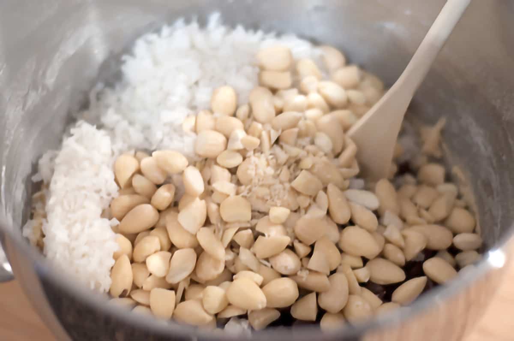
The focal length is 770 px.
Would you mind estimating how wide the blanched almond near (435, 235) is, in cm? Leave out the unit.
1.3
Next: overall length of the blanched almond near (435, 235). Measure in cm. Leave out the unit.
2.1
